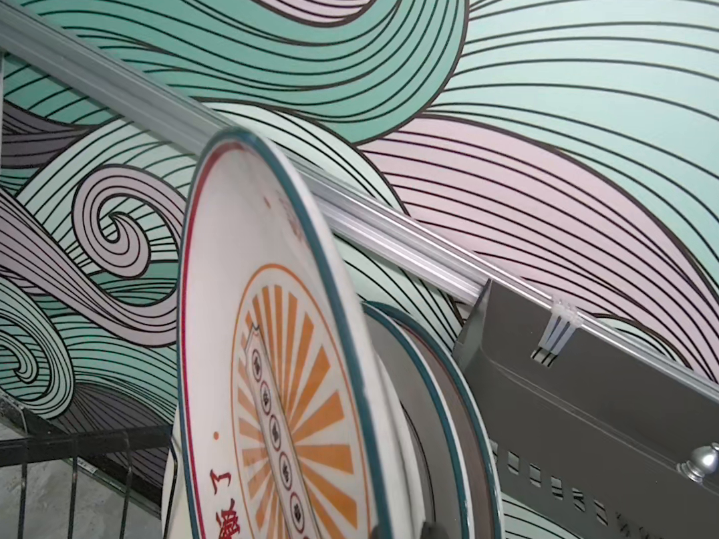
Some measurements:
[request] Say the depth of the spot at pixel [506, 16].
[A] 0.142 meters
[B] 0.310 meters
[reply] B
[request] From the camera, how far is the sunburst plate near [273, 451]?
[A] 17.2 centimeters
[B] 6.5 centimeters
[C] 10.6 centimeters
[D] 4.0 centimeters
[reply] A
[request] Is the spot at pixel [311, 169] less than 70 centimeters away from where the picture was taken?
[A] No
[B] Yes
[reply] B
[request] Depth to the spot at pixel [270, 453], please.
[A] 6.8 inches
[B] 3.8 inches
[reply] A
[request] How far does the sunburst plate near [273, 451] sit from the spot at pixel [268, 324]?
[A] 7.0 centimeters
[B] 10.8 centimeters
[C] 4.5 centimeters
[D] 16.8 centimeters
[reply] C
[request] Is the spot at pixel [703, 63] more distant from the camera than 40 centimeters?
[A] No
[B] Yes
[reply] A
